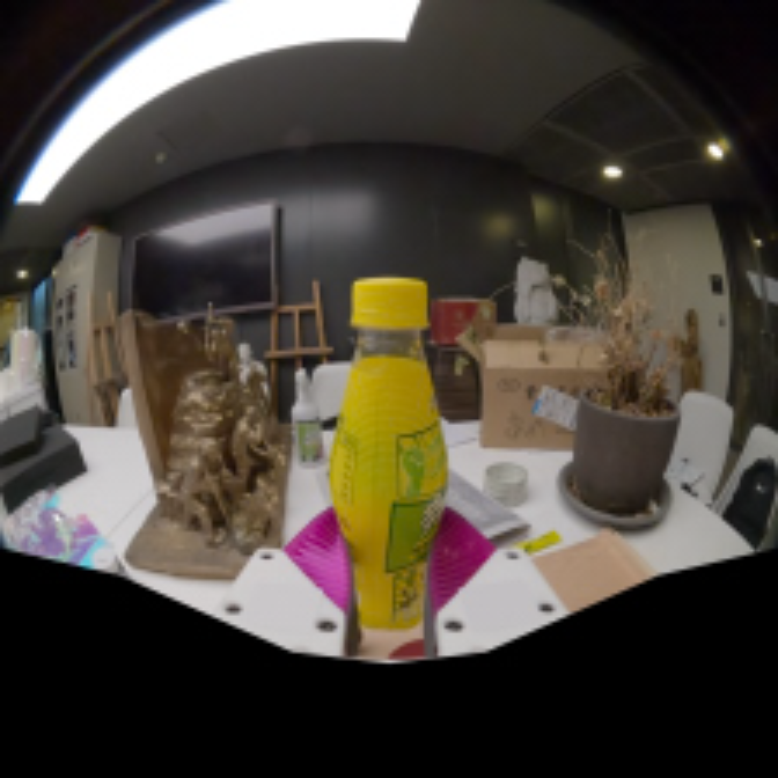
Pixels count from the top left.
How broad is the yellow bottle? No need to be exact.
4 centimeters
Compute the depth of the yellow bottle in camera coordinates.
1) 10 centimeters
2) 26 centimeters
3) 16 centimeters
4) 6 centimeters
1) 10 centimeters
